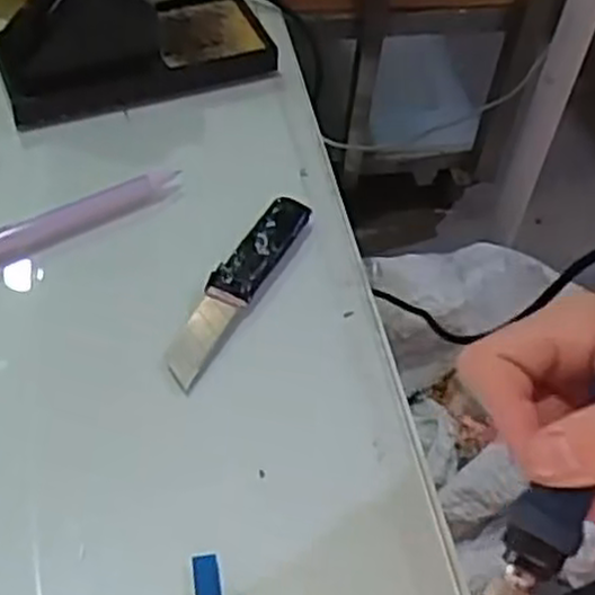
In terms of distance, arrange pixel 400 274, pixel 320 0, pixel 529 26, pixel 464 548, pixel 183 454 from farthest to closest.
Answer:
pixel 529 26, pixel 320 0, pixel 400 274, pixel 464 548, pixel 183 454

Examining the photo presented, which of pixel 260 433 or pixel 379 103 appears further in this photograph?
pixel 379 103

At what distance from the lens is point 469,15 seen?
132.6 cm

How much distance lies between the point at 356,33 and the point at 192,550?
1085 millimetres

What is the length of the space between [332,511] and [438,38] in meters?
1.140

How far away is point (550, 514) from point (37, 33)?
35.8 cm

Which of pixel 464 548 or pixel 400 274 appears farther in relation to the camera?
pixel 400 274

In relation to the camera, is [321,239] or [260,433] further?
[321,239]

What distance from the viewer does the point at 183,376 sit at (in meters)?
0.372

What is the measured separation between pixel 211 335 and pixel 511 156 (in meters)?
1.260

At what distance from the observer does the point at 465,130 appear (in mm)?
1496

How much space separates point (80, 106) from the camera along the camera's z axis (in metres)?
0.478

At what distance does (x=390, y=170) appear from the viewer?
156.1 cm

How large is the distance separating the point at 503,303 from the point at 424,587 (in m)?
0.663

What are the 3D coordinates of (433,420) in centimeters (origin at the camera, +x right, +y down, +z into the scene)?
(14.2, 12.9, 91.3)

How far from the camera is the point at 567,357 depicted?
0.289 metres

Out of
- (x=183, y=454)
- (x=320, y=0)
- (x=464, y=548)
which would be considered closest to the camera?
(x=183, y=454)

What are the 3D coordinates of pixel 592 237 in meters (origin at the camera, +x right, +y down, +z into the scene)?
(0.576, -0.119, 1.728)

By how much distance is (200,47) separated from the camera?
20.05 inches

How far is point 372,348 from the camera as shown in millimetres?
393

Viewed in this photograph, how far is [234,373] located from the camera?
1.231ft

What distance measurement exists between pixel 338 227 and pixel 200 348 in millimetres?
108

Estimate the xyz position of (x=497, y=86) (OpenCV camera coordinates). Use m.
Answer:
(0.338, -0.359, 1.480)
